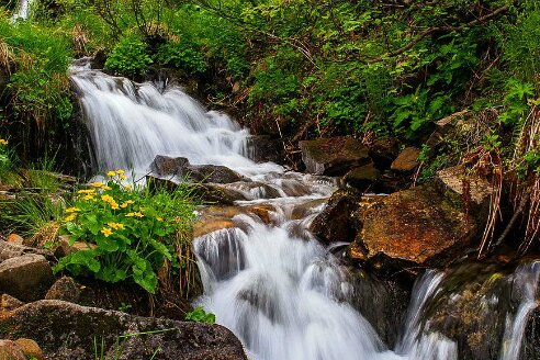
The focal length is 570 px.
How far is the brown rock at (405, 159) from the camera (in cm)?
672.5
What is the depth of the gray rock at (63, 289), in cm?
347.7
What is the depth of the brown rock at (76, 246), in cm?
382.0
